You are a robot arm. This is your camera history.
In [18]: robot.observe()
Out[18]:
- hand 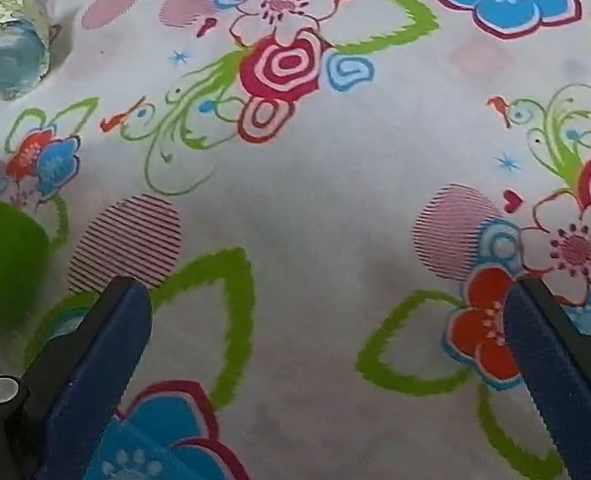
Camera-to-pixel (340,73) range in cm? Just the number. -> 23.3
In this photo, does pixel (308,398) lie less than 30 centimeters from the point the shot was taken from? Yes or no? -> Yes
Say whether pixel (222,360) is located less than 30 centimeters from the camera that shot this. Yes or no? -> Yes
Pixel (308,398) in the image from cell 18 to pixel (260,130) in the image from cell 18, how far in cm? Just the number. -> 12.3
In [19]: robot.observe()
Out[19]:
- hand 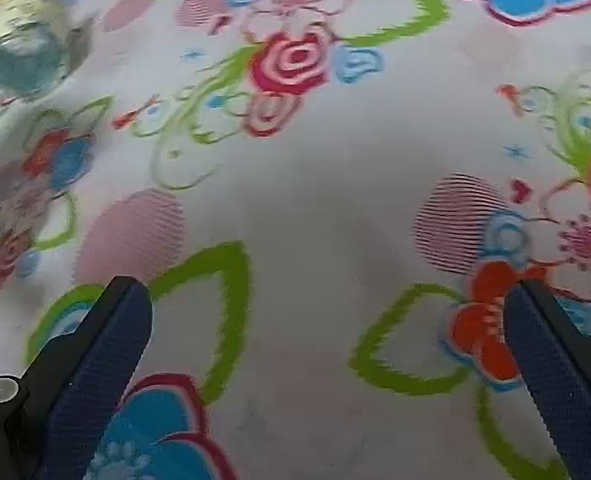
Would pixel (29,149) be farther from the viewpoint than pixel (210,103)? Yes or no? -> Yes
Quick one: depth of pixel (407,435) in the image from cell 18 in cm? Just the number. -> 14.7
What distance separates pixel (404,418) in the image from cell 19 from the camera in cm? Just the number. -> 14.0
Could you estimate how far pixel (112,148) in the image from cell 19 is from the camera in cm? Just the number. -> 26.0
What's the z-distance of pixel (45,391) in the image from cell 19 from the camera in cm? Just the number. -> 7.8
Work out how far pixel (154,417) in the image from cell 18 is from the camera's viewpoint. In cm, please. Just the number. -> 17.3
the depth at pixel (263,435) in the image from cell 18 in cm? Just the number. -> 16.0
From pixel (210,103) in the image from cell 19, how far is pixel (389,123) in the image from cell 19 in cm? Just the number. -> 9.6
